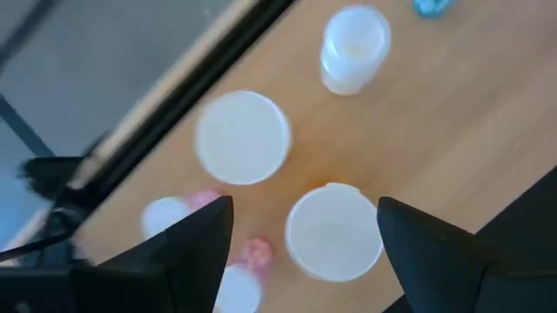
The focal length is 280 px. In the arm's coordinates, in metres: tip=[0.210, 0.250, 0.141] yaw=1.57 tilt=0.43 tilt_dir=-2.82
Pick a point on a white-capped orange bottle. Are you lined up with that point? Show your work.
White-capped orange bottle: at (335, 234)
Spot straight below the gripper: (309, 202)
Error right in the picture: about 0.012 m
Error up in the picture: about -0.015 m
Picture right, in the arm's axes = (cos(yaw), sin(yaw)) = (cos(1.57), sin(1.57)) = (0.001, 1.000)
Picture up, in the arm's axes = (-sin(yaw), cos(yaw)) = (-1.000, 0.001)
Move = error right * picture right + error up * picture up = 0.012 * (0.001, 1.000) + (-0.015) * (-1.000, 0.001) = (0.015, 0.012) m
Target = tip + move = (0.210, 0.250) + (0.015, 0.012) = (0.225, 0.262) m
Distance to move = sqrt(0.015^2 + 0.012^2) = 0.019 m
Lined up (within 0.02 m)? 0.019 < 0.02, so yes
